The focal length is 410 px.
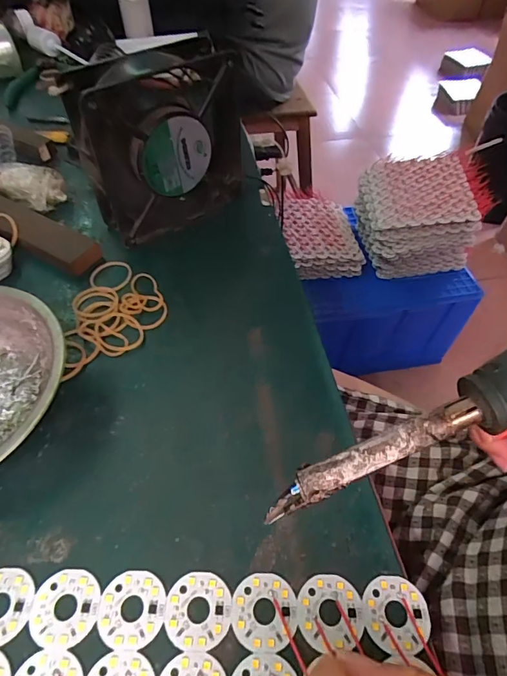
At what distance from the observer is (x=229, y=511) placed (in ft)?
0.715

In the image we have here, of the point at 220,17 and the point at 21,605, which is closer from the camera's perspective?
the point at 21,605

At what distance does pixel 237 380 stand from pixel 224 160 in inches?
7.76

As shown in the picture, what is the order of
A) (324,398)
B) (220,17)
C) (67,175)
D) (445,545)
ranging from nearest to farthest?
(324,398), (445,545), (67,175), (220,17)

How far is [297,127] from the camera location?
112.5cm

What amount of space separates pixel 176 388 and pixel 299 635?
0.480 feet

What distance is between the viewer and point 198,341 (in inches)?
11.29

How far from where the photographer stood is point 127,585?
19.5 centimetres

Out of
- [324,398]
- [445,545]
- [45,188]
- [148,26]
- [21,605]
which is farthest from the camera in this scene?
[148,26]

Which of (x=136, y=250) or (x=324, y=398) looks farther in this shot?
(x=136, y=250)

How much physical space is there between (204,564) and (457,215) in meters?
0.903

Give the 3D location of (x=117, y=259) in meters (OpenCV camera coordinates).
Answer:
(-0.111, -0.064, 0.329)

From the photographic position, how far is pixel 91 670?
0.576 ft

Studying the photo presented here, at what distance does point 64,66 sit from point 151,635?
0.641 metres

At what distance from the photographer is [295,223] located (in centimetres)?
100.4

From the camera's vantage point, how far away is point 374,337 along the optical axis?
3.254 ft

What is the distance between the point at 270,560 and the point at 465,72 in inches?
111.41

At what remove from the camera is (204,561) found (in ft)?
0.665

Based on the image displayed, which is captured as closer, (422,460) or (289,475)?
(289,475)

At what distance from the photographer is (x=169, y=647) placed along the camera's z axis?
181mm

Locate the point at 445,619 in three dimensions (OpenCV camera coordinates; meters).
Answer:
(0.126, 0.186, 0.268)

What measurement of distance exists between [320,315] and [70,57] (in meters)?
0.628

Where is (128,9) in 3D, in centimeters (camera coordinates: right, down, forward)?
(-17.1, -44.7, 55.3)
